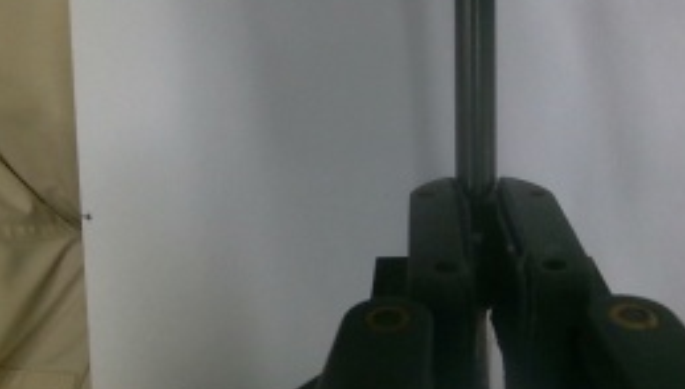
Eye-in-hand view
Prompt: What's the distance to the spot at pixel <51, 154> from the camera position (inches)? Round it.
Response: The spot at pixel <51, 154> sits about 12 in away.

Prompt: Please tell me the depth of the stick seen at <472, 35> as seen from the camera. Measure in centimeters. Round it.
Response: About 9 cm from the camera.

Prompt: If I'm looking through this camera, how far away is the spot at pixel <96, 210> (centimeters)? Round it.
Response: It's roughly 18 cm from the lens.

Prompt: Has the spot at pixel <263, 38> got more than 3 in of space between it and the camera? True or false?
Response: true

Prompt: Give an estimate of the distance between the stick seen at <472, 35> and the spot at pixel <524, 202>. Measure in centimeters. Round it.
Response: 3 cm or so.

